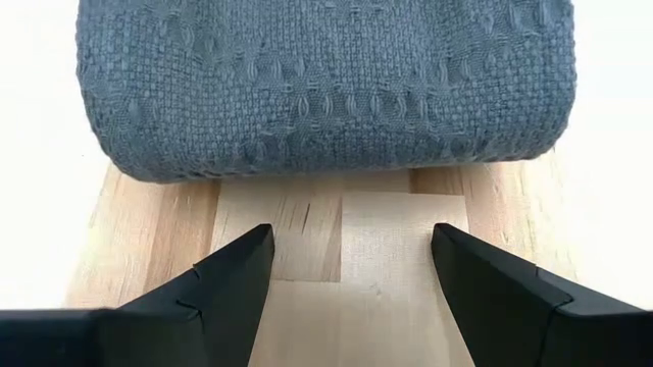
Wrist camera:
From the fingertips, the distance to the woven grey roll at column 327, row 88 comes to 5.1 centimeters.
